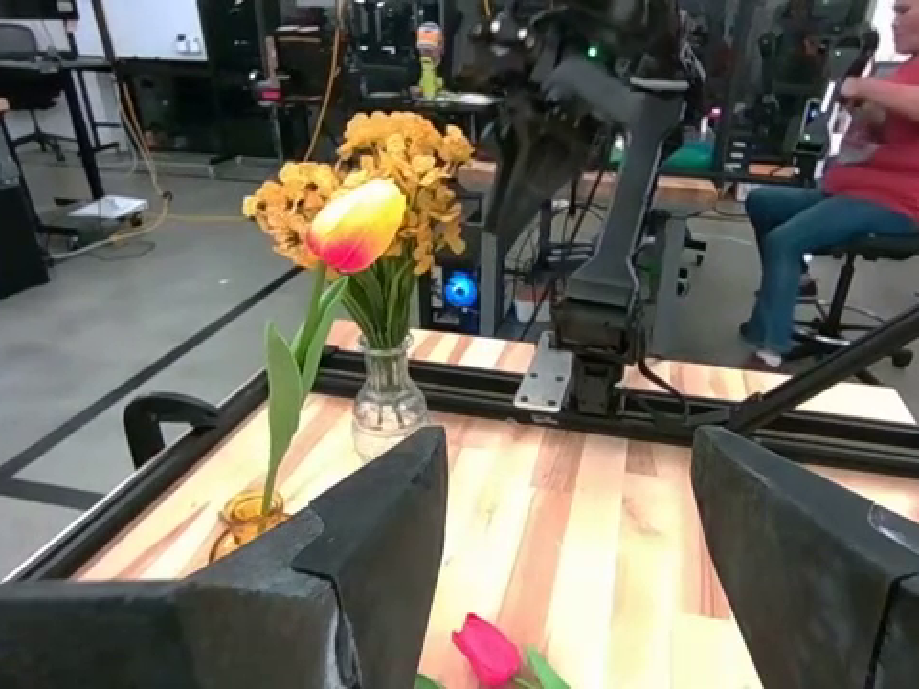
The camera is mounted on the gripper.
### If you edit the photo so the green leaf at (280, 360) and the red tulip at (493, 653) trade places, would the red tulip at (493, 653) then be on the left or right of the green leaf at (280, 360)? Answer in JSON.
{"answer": "left"}

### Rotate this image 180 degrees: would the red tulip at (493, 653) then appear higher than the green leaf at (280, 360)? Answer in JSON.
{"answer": "yes"}

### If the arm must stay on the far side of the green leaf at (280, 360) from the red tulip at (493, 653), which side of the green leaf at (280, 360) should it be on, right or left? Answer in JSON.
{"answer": "left"}

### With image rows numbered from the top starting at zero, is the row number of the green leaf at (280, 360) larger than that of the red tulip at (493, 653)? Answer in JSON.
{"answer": "no"}

